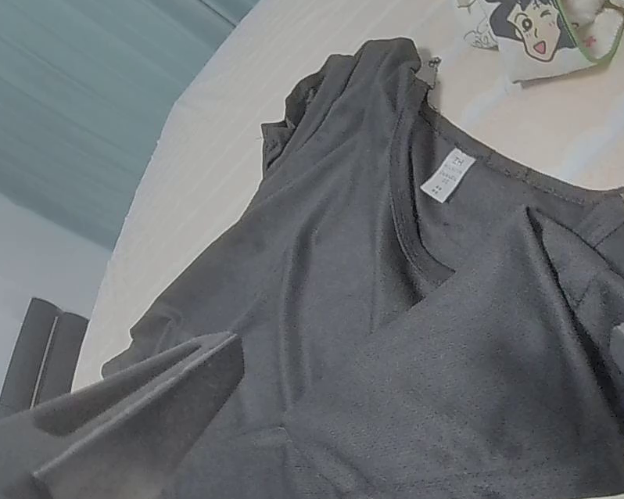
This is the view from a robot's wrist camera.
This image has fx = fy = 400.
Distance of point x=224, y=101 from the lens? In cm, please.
about 79.4 centimetres
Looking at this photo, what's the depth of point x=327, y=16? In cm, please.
about 53.3 centimetres
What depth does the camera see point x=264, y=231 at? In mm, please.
about 363 millimetres
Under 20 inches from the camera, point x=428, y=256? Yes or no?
yes
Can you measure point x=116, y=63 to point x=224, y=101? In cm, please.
about 126.8 centimetres
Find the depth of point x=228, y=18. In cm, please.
about 153.8 centimetres
